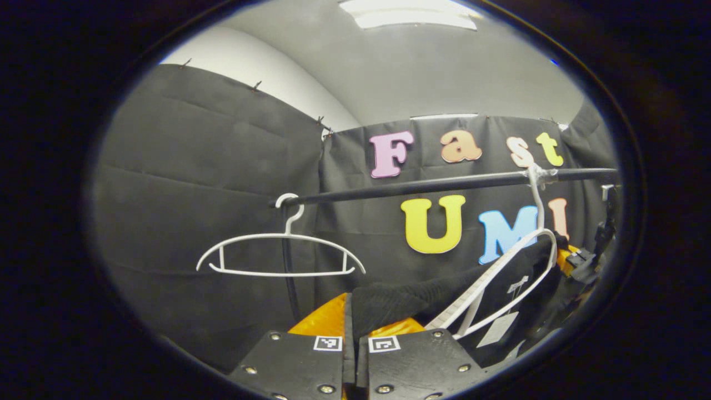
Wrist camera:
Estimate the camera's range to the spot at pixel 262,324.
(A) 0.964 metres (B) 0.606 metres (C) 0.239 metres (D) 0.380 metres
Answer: (B) 0.606 metres
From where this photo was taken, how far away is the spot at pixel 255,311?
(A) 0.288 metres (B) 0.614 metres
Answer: (B) 0.614 metres
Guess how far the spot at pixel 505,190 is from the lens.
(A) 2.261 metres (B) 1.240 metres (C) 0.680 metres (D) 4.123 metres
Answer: (C) 0.680 metres
